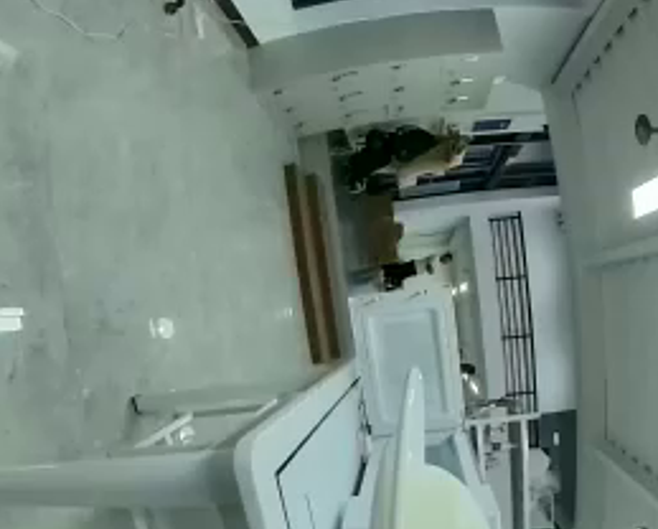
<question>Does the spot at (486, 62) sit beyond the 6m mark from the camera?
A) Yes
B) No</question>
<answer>B)</answer>
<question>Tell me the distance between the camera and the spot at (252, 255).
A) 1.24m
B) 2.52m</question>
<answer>B)</answer>
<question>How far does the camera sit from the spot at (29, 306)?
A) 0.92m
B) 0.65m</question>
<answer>A)</answer>
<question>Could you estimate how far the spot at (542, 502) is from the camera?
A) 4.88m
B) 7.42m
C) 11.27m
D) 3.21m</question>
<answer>D)</answer>
